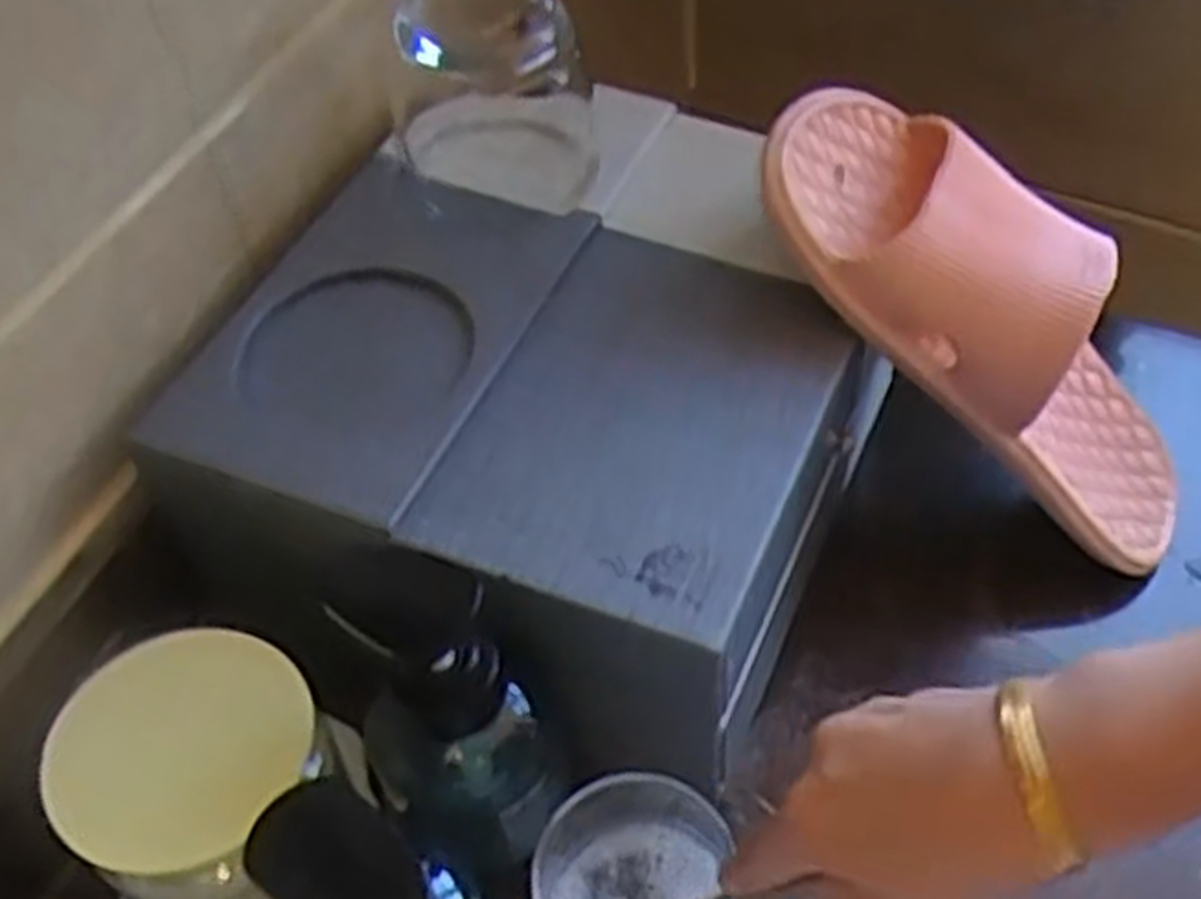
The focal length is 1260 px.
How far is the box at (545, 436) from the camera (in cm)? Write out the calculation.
Edge pixels: (180, 370), (752, 716)
Real span across the view ≈ 27.4 cm
Span in pixels = √((752 - 180)² + (716 - 370)²) = 669 px
Depth = focal length · real span / span in pixels = 1260 · 27.4 / 669 = 51.6 cm
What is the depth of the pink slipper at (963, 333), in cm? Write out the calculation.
Edge pixels: (771, 126), (1176, 516)
Real span across the view ≈ 23.5 cm
Span in pixels = √((1176 - 771)² + (516 - 126)²) = 562 px
Depth = focal length · real span / span in pixels = 1260 · 23.5 / 562 = 52.7 cm
